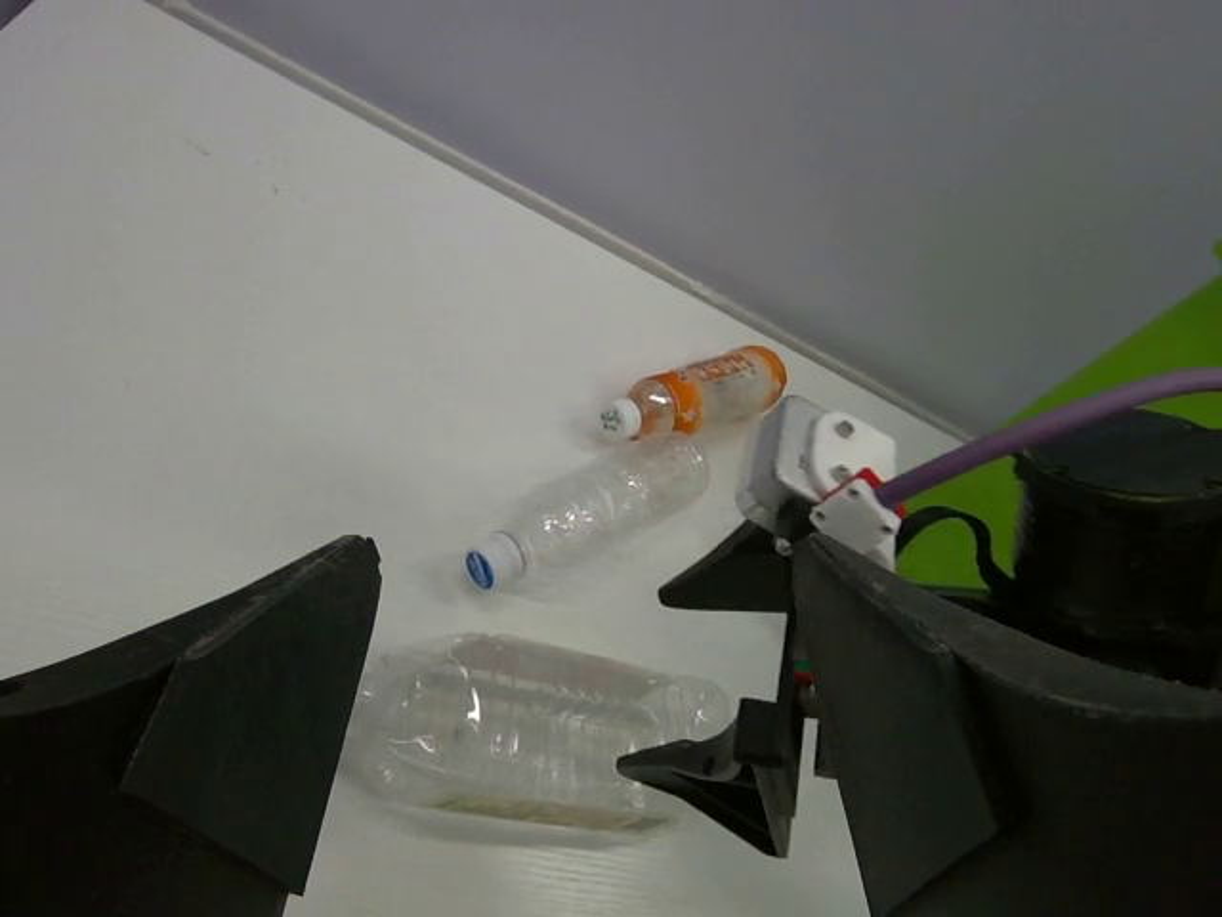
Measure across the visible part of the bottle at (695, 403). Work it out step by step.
Real size ≈ 5.4 cm
Edges: (684, 367), (703, 429)
Size in pixels = √((703 - 684)² + (429 - 367)²) = 65 px
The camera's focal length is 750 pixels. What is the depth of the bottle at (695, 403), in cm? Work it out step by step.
Depth = focal length · real size / size in pixels = 750 · 5.4 / 65 = 62.3 cm
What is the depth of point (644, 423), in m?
0.60
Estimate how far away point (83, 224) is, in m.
0.45
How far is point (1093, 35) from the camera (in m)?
0.62
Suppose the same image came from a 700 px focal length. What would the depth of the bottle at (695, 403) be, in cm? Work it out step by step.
Depth = focal length · real size / size in pixels = 700 · 5.4 / 65 = 58.2 cm
